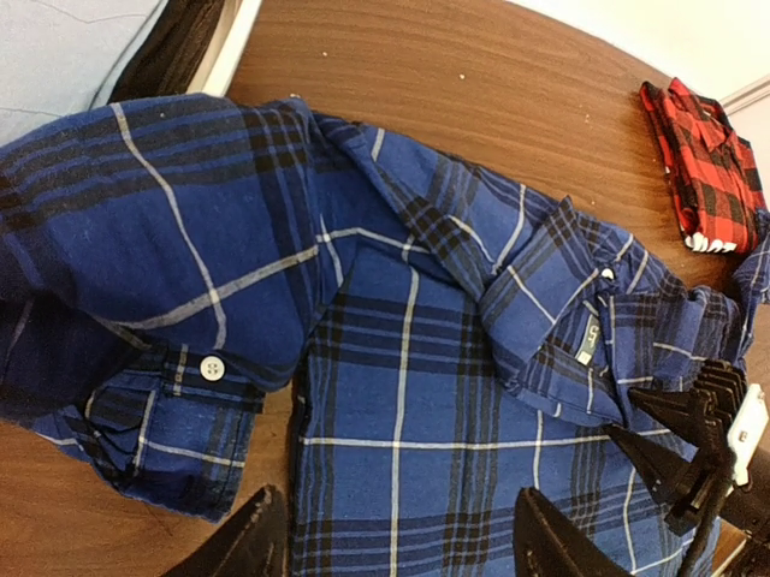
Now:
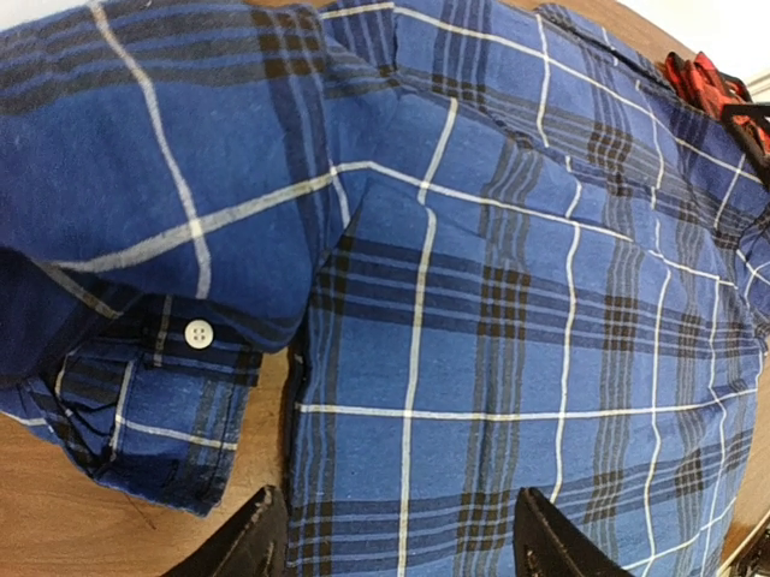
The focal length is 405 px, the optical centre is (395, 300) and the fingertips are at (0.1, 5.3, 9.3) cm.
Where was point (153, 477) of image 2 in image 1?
[171, 490]
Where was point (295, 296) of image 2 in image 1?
[289, 347]
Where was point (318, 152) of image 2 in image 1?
[302, 230]
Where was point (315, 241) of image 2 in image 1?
[304, 302]
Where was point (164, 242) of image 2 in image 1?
[193, 307]
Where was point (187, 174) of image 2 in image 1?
[203, 256]
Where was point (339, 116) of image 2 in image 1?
[331, 188]
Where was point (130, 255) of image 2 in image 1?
[170, 317]
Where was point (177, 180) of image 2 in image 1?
[198, 261]
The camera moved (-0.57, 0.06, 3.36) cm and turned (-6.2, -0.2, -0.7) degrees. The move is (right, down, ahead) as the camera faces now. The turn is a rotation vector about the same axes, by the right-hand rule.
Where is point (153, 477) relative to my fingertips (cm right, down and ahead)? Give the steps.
In image 1: (171, 490)
Lens distortion: too large to triangulate
Estimated depth ~ 14.6 cm
Right of the camera ~ -10.7 cm
Down from the camera ~ 7.9 cm
From the fingertips = (right, down, depth) - fingertips = (-10.7, 7.9, 14.6) - (0.1, 5.3, 9.3) = (-10.8, 2.6, 5.3) cm
Would closing now pinch that exact spot? no
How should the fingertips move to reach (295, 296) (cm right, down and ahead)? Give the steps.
In image 1: (289, 347)
Lens distortion: small
Without the rotation = (289, 347) rotated by (6.2, 0.2, 0.7) degrees = (291, 302)
Parallax in y = 302 - 296 = 6 px, too small to triangulate
Estimated depth ~ 12.4 cm
Right of the camera = (x - centre x) * depth / focal length = (295 - 395) * 12.4 / 405 = -3.1 cm
Down from the camera = (y - centre y) * depth / focal length = (296 - 300) * 12.4 / 405 = -0.1 cm
From the fingertips = (right, down, depth) - fingertips = (-3.1, -0.1, 12.4) - (0.1, 5.3, 9.3) = (-3.2, -5.4, 3.1) cm
Would closing now pinch that exact spot? no
